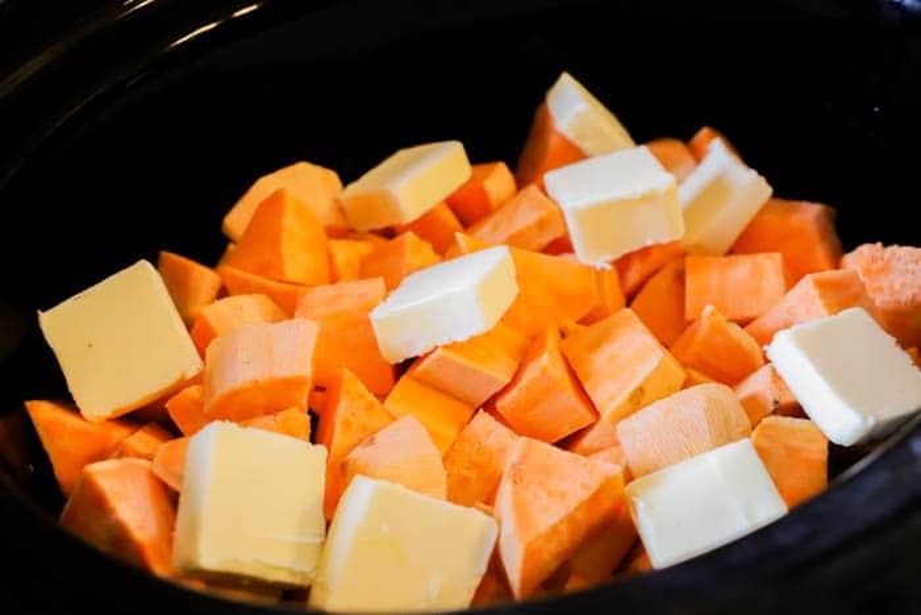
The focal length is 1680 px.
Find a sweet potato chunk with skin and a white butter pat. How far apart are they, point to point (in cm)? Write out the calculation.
Sweet potato chunk with skin: pixel (550, 510), depth ≈ 35.7 cm
White butter pat: pixel (120, 343), depth ≈ 40.3 cm
Difference in the image plane ≈ 10.6 cm
Depth difference = 40.3 - 35.7 = 4.6 cm
Total distance = √(difference in the image plane² + depth difference²) = √(10.6² + 4.6²) = 11.6 cm
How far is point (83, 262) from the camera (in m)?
0.429
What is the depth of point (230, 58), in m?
0.443
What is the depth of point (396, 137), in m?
0.477
